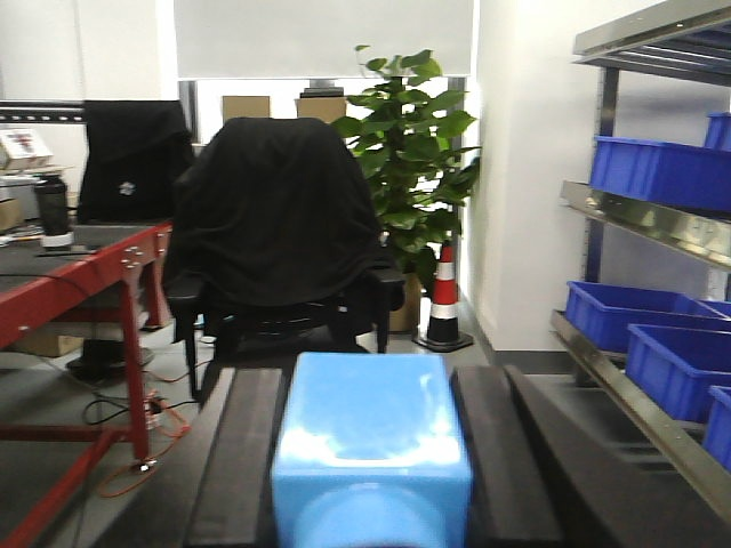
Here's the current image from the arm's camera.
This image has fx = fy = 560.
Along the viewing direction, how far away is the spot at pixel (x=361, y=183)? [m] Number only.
1.80
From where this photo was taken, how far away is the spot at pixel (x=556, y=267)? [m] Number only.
2.34
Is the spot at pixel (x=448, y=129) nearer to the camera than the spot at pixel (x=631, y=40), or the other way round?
spot at pixel (x=631, y=40)
